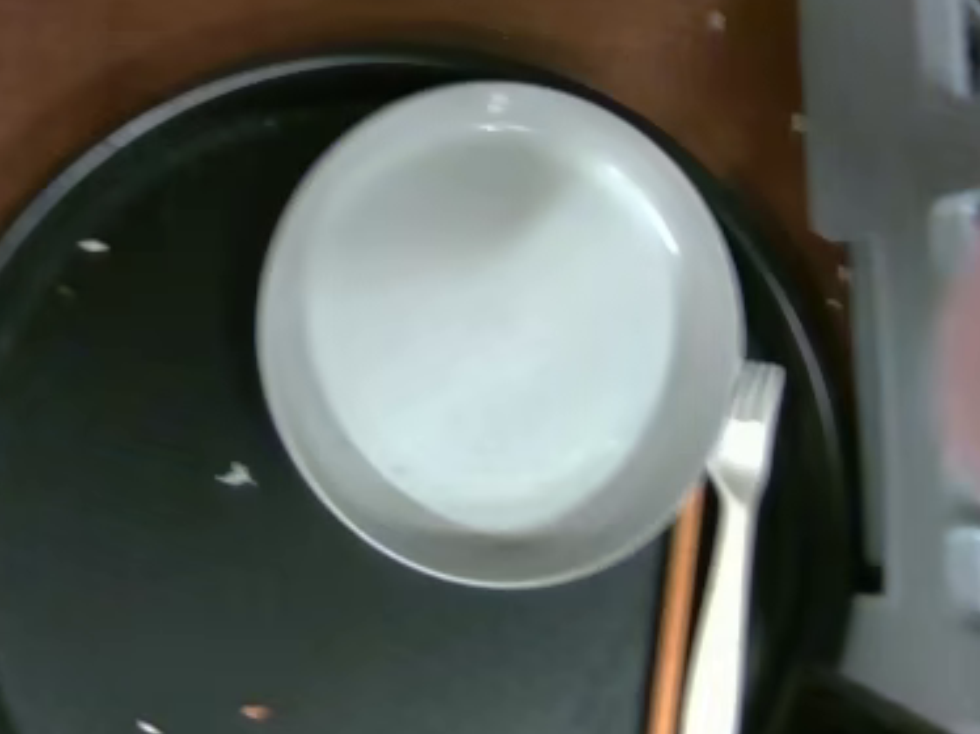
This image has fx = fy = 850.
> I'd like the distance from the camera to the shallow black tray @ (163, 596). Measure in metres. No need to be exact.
0.31m
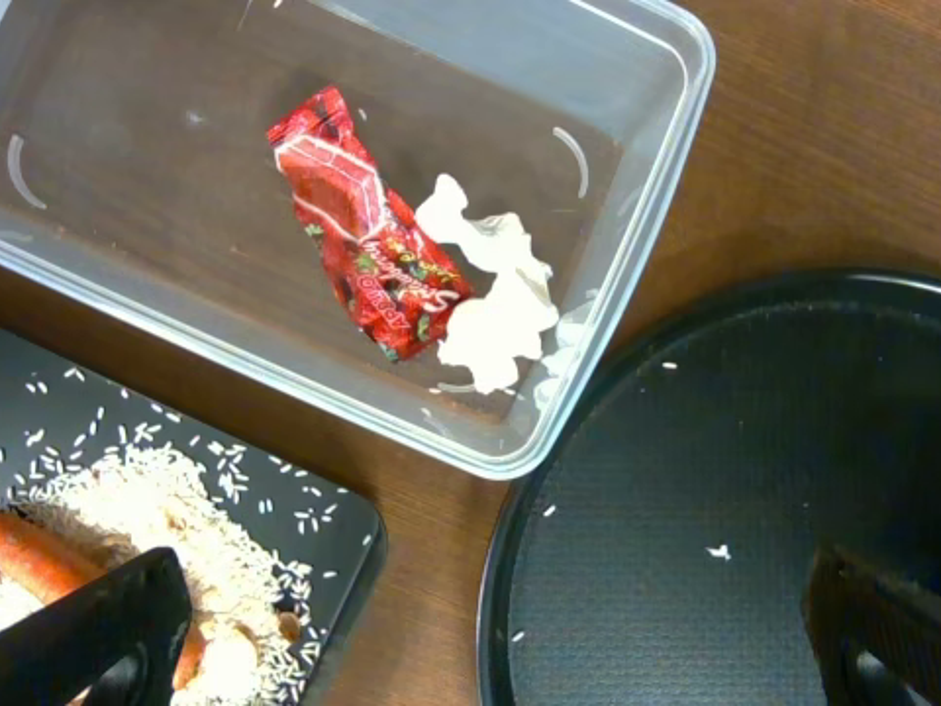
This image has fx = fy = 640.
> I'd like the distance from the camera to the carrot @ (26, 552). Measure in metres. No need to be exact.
0.29m
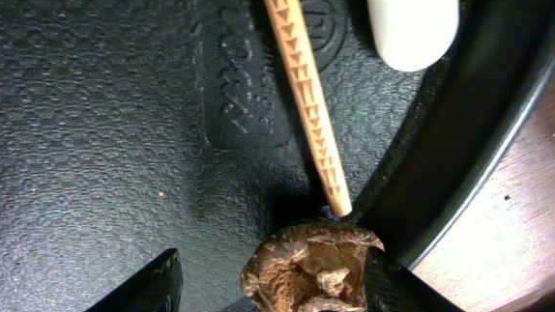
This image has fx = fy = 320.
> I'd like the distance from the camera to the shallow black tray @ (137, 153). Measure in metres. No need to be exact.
0.09m
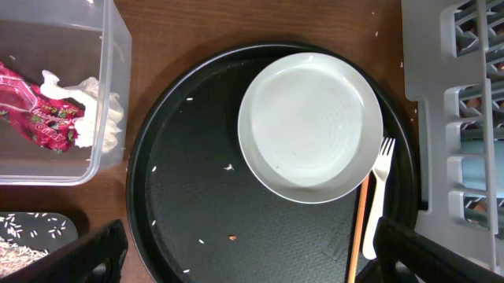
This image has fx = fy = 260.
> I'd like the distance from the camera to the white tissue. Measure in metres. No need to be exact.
0.27m
